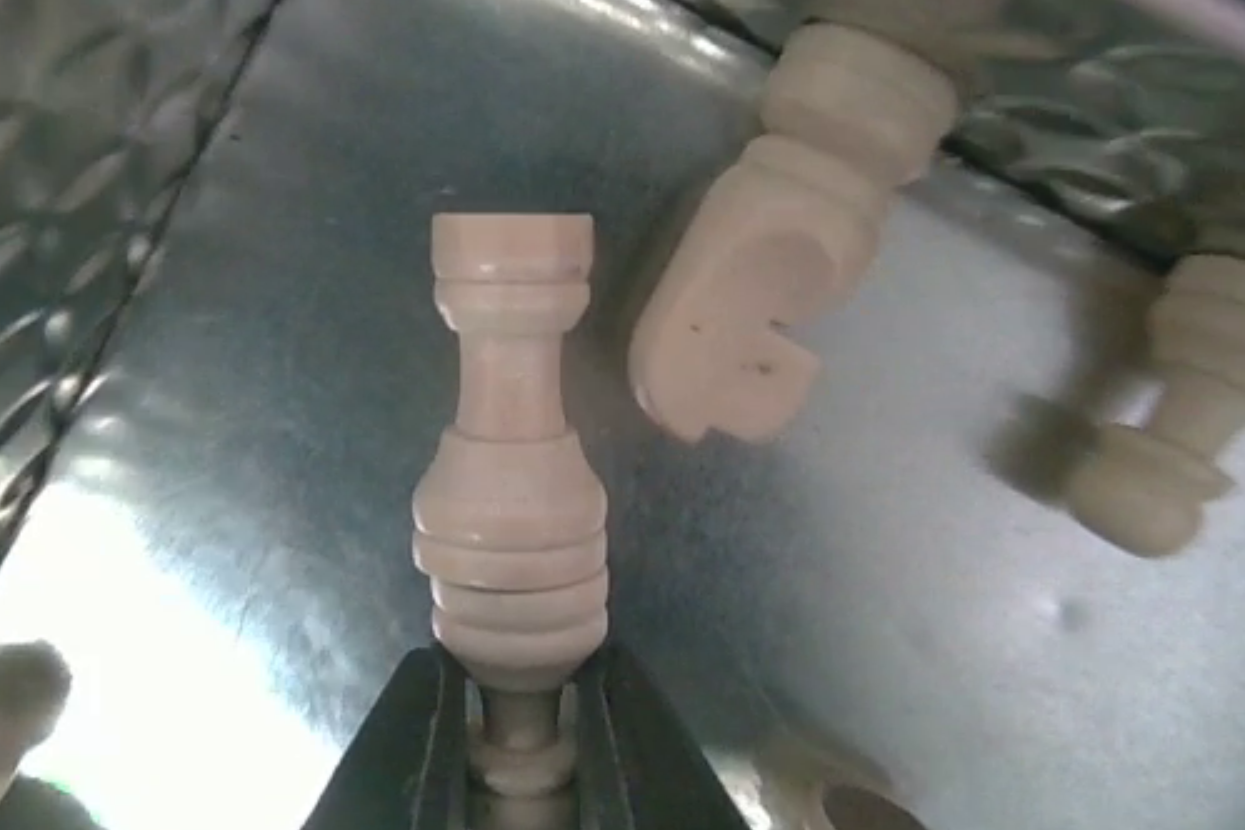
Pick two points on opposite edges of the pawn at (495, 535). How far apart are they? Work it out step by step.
Real span ≈ 1.8 cm
Endpoints: (416, 535), (603, 535)
Span in the image = 603 - 416 = 187 px
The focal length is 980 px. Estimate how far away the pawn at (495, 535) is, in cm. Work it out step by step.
Depth = focal length * real span / span in the image = 980 * 1.8 / 187 = 9.4 cm
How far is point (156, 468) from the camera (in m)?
0.108
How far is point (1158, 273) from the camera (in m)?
0.099
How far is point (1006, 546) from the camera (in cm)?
10.3
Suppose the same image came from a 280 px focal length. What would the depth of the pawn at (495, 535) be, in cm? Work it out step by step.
Depth = focal length * real span / span in the image = 280 * 1.8 / 187 = 2.7 cm
